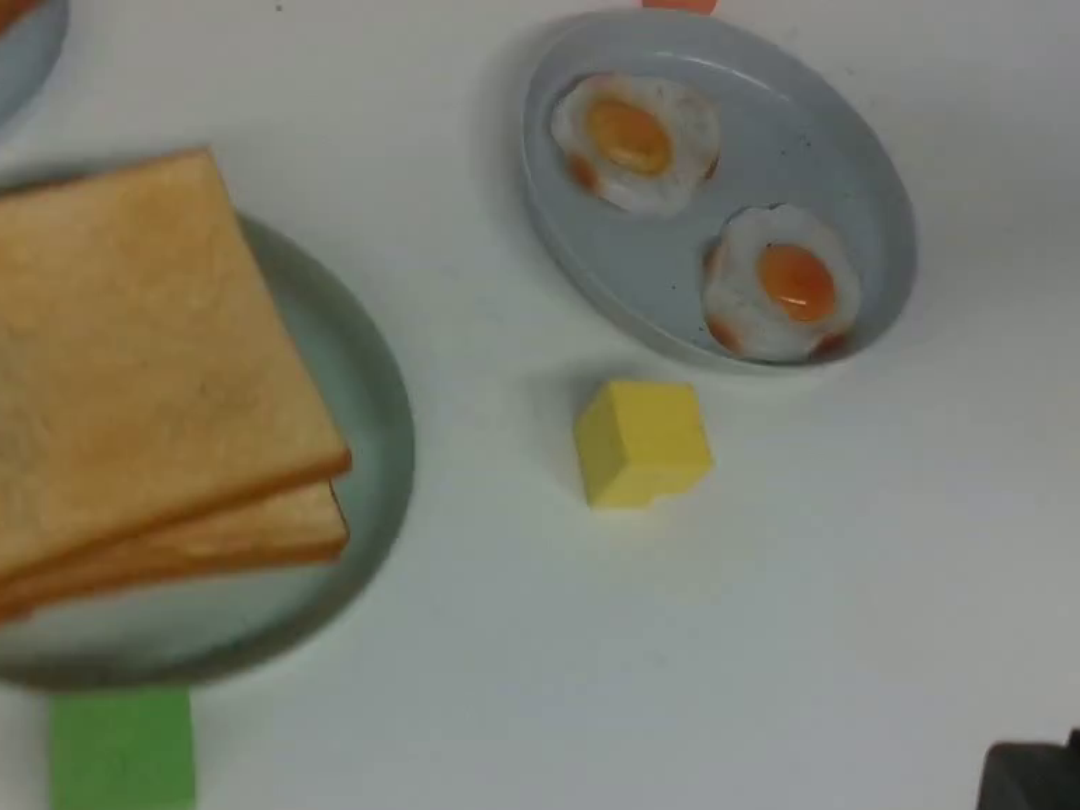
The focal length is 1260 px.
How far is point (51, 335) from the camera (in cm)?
36.0
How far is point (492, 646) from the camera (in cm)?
41.8
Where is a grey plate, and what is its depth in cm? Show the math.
Location: (804, 156)
Edges: (528, 92), (905, 302)
Apparent size = √((905 − 528)² + (302 − 92)²) = 432 px
Real size ≈ 18.3 cm
Depth = focal length × real size ÷ apparent size = 1260 × 18.3 ÷ 432 = 53.4 cm
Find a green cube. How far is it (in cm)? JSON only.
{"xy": [119, 733], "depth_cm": 32.8}
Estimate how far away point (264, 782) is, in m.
0.371
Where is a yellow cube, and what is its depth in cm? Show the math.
Location: (642, 439)
Edges: (579, 453), (703, 429)
Apparent size = √((703 − 579)² + (453 − 429)²) = 126 px
Real size ≈ 4.5 cm
Depth = focal length × real size ÷ apparent size = 1260 × 4.5 ÷ 126 = 45.0 cm
